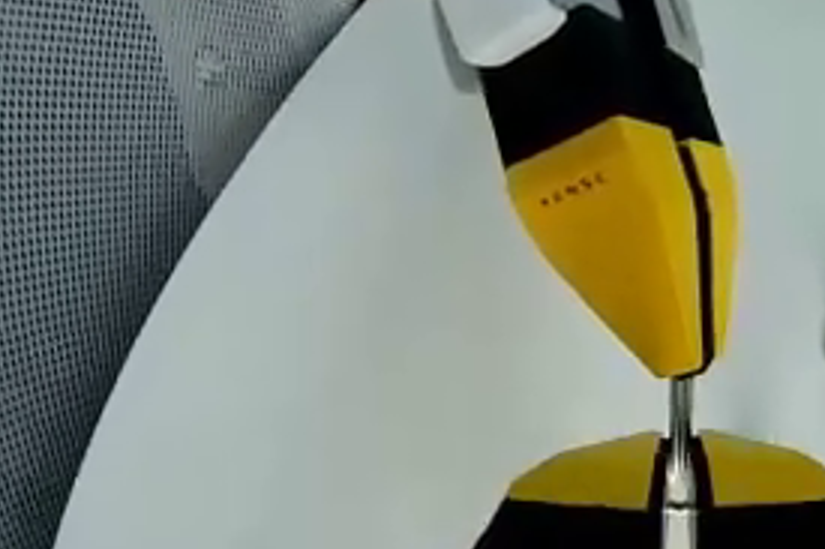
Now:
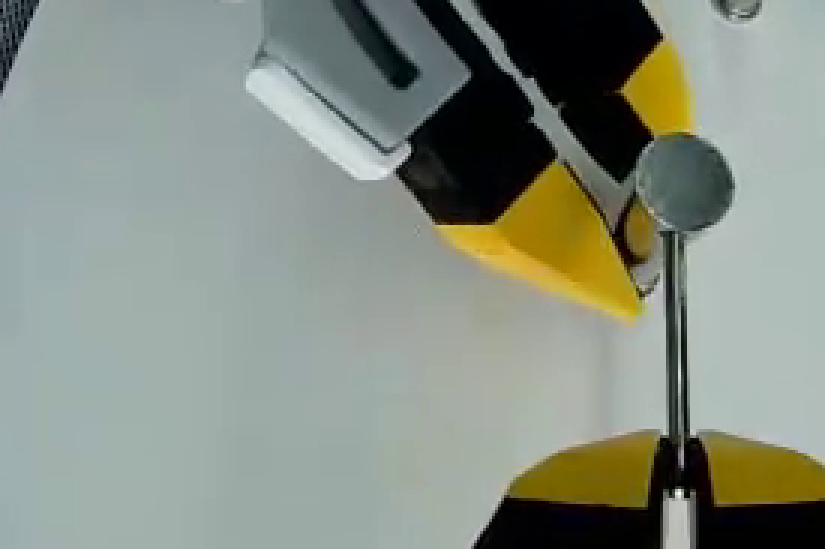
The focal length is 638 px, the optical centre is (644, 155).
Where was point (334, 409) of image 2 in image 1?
out of view
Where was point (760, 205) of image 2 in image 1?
out of view
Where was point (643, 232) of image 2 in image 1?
hidden
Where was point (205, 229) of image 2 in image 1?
[401, 486]
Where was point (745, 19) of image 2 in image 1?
out of view
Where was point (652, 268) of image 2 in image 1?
out of view
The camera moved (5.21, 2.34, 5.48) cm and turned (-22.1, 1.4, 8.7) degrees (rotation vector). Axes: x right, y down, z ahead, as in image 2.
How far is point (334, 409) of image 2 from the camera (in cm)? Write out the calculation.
Match in image 1: out of view, so can't triangulate
Estimated depth ~ 14.0 cm
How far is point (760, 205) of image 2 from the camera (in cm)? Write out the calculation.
Match in image 1: out of view, so can't triangulate
Estimated depth ~ 19.4 cm
